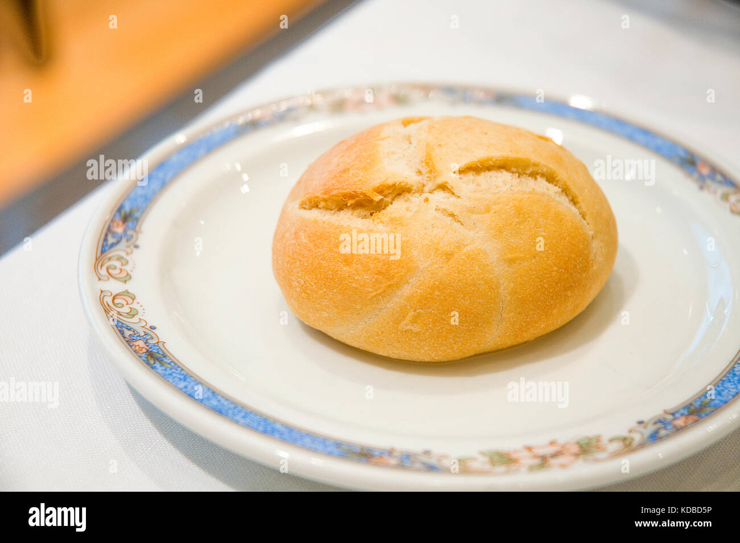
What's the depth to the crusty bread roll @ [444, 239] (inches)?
11
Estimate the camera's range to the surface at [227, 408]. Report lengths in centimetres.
25
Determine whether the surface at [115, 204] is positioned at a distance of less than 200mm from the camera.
no
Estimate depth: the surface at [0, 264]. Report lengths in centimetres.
32
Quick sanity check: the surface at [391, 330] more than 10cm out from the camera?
yes
